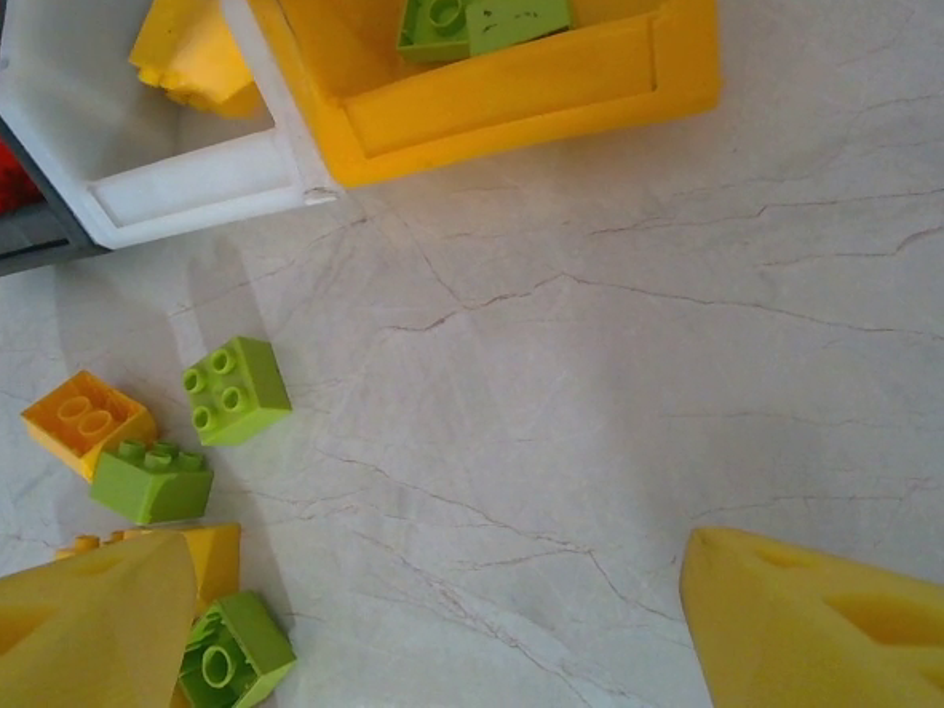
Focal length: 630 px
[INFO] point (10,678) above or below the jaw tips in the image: below
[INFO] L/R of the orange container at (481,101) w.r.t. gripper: right
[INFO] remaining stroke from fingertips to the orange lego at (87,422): 6 inches
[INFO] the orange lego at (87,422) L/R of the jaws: left
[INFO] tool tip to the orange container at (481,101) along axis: 5 inches
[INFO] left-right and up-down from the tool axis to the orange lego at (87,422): left 6 inches and down 3 inches
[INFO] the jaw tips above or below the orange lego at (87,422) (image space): below
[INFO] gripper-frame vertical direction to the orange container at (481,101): up
